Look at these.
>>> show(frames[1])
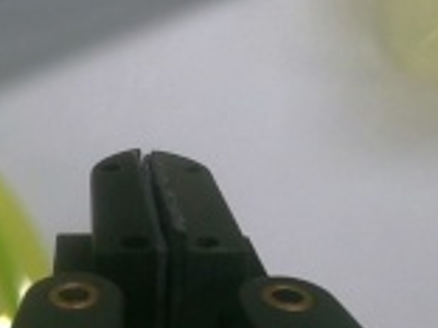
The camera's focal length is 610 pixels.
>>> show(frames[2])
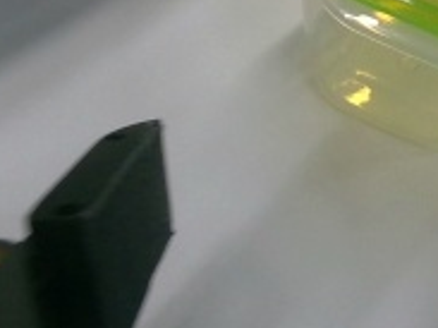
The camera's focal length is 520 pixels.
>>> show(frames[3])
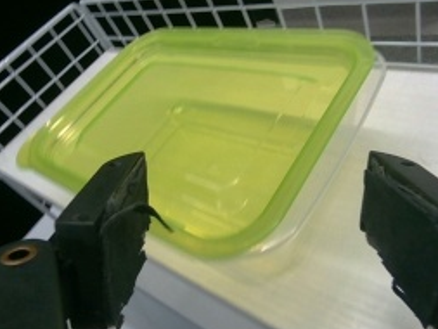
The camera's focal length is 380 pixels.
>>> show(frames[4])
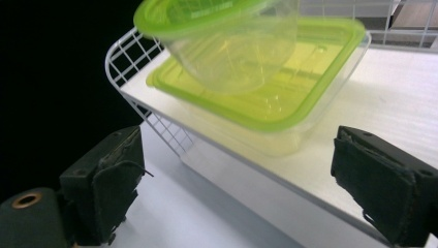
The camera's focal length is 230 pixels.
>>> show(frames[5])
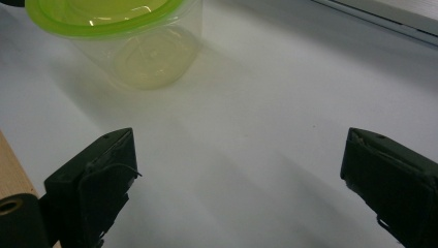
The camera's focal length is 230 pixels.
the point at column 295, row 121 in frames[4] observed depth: 12 centimeters.
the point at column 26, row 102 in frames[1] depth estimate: 19 centimeters.
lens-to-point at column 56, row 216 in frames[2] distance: 7 centimeters.
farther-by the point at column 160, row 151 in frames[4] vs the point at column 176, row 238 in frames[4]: 14 centimeters.
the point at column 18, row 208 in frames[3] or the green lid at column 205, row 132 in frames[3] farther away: The point at column 18, row 208 in frames[3].
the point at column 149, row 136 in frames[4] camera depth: 56 centimeters.
